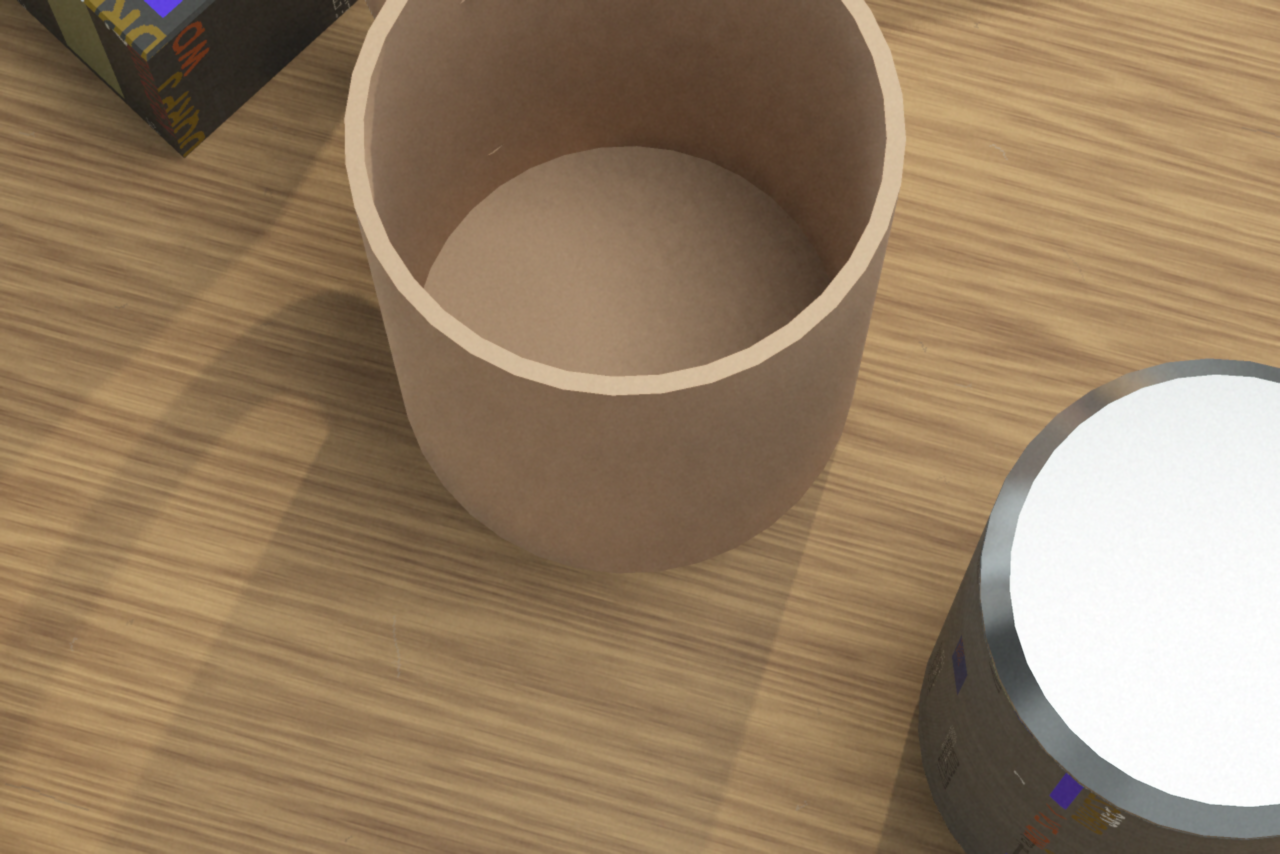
<question>how about pixel <1223, 406>, is it farther than 86cm from the camera
Return JSON.</question>
<answer>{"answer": false}</answer>
<question>At what distance from the camera does pixel <295, 26> appear in centimetres? Roughly is fine. Return JSON.</question>
<answer>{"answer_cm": 56}</answer>
<question>How far do you reckon pixel <552, 115> is from pixel <523, 339> in centimetres? Roughly is fine. Return JSON.</question>
<answer>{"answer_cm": 4}</answer>
<question>What distance is pixel <103, 812> from the camera at in centimetres? Roughly is fine. Return JSON.</question>
<answer>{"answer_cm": 53}</answer>
<question>Say the depth of pixel <552, 115>. Give it in centimetres. Roughly is fine. Return JSON.</question>
<answer>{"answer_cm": 54}</answer>
<question>At what distance from the camera does pixel <395, 787> appear in centimetres? Roughly is fine. Return JSON.</question>
<answer>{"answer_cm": 53}</answer>
<question>What depth does the camera see pixel <523, 339> at in centimetres? Roughly is fine. Return JSON.</question>
<answer>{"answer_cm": 55}</answer>
<question>Checking: how far is pixel <395, 787> from pixel <295, 26> in centimetres? Roughly is fine. Return JSON.</question>
<answer>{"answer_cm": 15}</answer>
